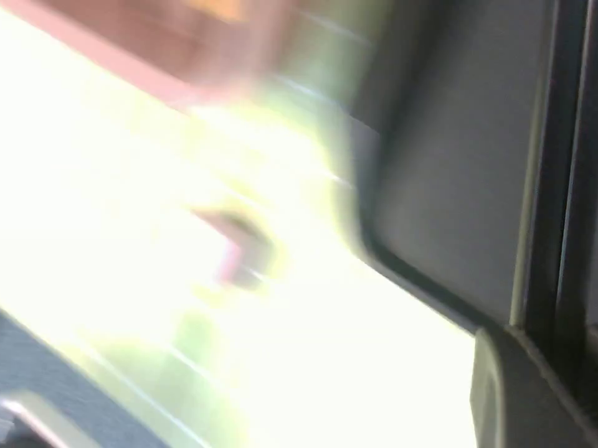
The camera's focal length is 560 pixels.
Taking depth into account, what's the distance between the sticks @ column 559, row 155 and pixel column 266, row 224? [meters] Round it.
around 0.27 meters

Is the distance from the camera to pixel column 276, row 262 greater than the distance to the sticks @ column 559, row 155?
yes

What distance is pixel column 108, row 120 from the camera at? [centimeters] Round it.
around 43 centimeters

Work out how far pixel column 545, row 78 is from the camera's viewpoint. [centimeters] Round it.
around 10 centimeters

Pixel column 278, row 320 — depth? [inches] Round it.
around 14 inches

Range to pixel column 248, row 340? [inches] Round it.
around 15 inches

